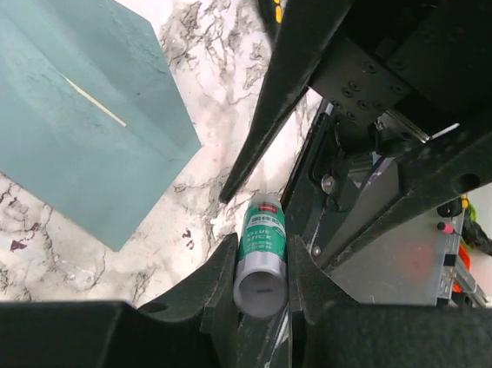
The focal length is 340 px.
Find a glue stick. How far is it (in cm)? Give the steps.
Location: (259, 239)
Opposite edges: (238, 256), (285, 256)
Apparent size = 285 − 238 = 47 px
Physical size ≈ 1.6 cm
Depth = focal length × physical size ÷ apparent size = 340 × 1.6 ÷ 47 = 11.6 cm
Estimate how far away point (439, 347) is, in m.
0.031
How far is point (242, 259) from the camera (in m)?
0.115
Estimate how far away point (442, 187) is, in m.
0.131
